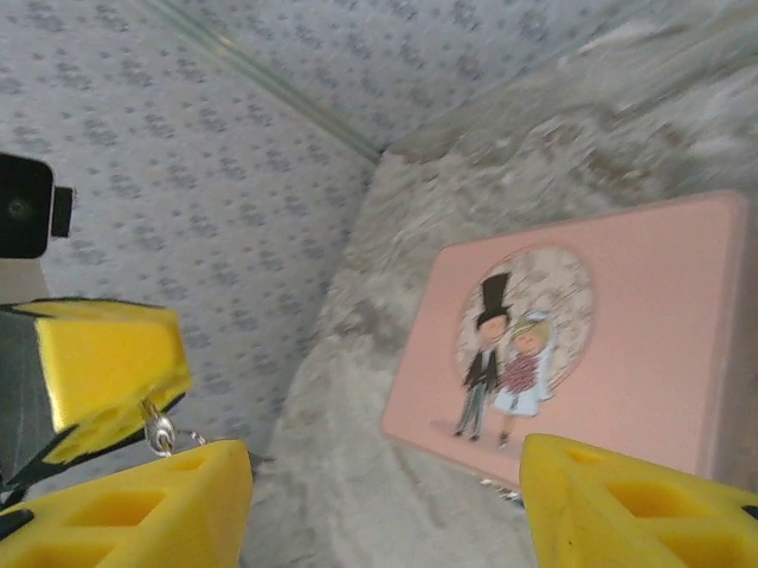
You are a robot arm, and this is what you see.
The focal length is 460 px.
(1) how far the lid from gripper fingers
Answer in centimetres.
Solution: Approximately 21.2 cm.
